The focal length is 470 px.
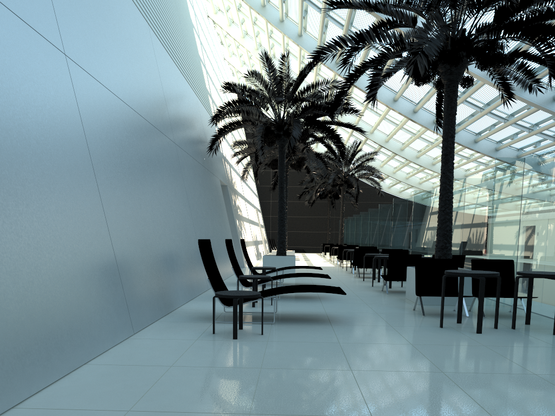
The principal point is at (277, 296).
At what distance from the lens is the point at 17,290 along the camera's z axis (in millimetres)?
3553

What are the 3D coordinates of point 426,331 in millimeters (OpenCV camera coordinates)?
(1945, 462, 6177)

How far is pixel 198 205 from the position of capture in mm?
11599

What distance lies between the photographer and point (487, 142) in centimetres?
1991

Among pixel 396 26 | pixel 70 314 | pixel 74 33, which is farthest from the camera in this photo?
pixel 396 26

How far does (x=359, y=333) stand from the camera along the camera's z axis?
5939 mm

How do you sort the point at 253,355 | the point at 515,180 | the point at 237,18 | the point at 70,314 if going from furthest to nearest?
the point at 237,18 > the point at 515,180 > the point at 253,355 > the point at 70,314

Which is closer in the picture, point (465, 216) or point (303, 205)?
point (465, 216)

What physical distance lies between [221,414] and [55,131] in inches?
135

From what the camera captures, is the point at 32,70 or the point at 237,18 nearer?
the point at 32,70

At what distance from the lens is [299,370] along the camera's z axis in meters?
4.26

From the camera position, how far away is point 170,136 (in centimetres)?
998

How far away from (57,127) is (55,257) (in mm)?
1503

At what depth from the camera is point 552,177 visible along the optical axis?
7409mm

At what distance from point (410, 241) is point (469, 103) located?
18.4 feet

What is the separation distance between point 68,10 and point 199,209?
6.08m

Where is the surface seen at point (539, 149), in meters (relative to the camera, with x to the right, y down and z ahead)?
(10.06, -5.63, 18.14)

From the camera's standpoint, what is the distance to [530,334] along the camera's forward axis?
19.9ft

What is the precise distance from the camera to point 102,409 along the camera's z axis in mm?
3235

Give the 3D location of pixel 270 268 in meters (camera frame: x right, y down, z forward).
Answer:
(-0.15, -0.61, 10.68)

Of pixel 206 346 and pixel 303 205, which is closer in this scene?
pixel 206 346

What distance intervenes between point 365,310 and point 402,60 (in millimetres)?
5411

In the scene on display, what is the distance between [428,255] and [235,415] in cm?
1209
